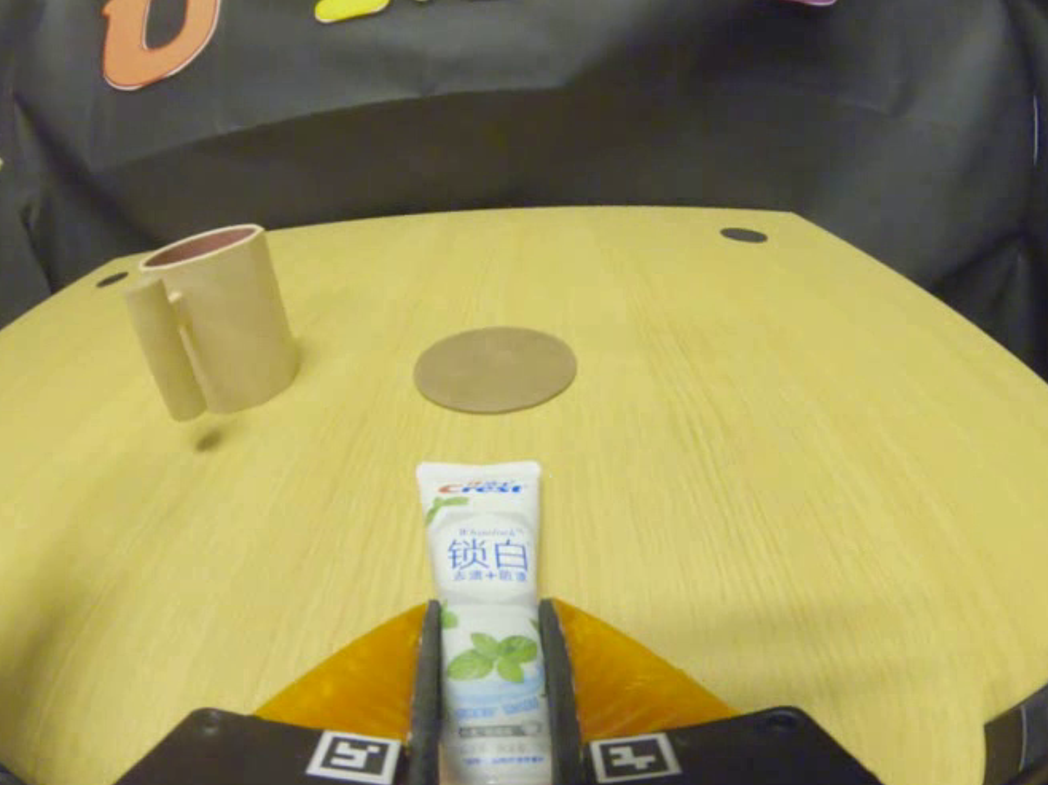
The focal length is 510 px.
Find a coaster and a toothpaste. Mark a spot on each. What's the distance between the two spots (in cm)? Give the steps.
Coaster: pixel (496, 371), depth ≈ 27.4 cm
Toothpaste: pixel (489, 618), depth ≈ 12.2 cm
Gap across the image ≈ 7.5 cm
Depth gap = 27.4 - 12.2 = 15.2 cm
Total distance = √(gap across the image² + depth gap²) = √(7.5² + 15.2²) = 16.9 cm
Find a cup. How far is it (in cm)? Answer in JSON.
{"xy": [217, 319], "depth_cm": 22.7}
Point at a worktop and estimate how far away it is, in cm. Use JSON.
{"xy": [832, 459], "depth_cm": 19.1}
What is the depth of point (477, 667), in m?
0.11
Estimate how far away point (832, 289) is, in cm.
36.3
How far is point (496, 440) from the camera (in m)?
0.22
